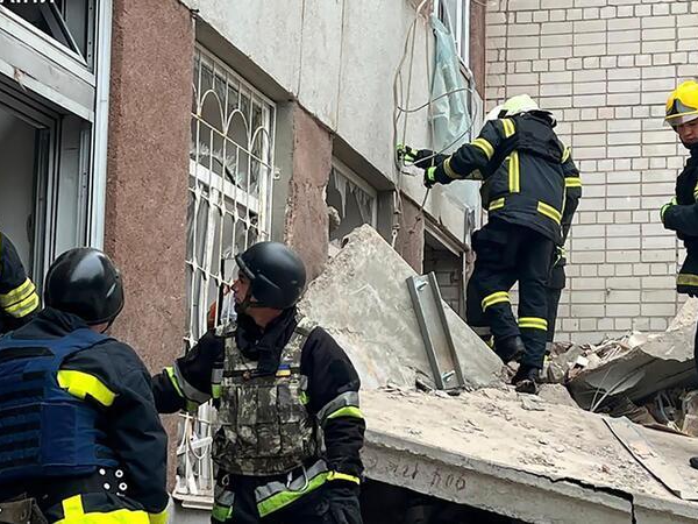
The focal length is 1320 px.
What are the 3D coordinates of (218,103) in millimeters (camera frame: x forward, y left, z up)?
(7205, 715, 867)

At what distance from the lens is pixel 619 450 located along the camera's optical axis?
6.35 metres

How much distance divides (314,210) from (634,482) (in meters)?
3.20

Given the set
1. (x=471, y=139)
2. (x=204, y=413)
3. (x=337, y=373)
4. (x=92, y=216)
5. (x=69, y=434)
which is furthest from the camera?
(x=471, y=139)

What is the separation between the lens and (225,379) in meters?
4.81

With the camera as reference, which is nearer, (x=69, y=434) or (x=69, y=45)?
(x=69, y=434)

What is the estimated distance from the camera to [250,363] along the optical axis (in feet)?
15.6

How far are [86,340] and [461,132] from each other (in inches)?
289

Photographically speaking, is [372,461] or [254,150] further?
[254,150]

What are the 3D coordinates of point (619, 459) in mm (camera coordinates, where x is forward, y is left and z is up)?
(6073, -1239, -903)

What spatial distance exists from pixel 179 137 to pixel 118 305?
222cm

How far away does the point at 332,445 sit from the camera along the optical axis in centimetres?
467

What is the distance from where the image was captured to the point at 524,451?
5.76m

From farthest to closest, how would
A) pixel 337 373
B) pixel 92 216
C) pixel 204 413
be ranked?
pixel 204 413 > pixel 92 216 > pixel 337 373

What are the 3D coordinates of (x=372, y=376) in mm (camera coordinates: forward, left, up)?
(7006, -126, -607)

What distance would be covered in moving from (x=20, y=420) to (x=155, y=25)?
2.71 metres

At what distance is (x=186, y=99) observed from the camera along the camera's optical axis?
20.9 feet

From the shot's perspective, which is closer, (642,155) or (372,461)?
(372,461)

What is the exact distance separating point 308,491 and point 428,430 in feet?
3.88

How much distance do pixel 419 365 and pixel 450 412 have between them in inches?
46.0

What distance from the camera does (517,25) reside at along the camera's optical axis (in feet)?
44.5

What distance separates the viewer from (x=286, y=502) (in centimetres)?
470

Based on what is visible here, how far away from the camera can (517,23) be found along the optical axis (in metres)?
13.6
